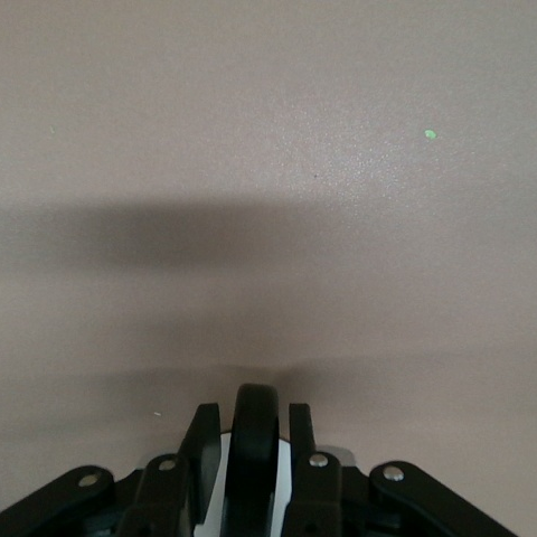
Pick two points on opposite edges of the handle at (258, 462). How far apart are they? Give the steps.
Physical size ≈ 1.6 cm
Edges: (228, 459), (276, 464)
Apparent size = √((276 - 228)² + (464 - 459)²) = 48 px
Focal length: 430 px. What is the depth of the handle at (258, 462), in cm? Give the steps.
Depth = focal length × physical size / apparent size = 430 × 1.6 / 48 = 14.3 cm
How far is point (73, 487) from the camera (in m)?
0.11
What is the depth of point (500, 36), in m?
0.18
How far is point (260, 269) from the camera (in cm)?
18.9
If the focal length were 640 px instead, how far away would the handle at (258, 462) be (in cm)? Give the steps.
Depth = focal length × physical size / apparent size = 640 × 1.6 / 48 = 21.3 cm
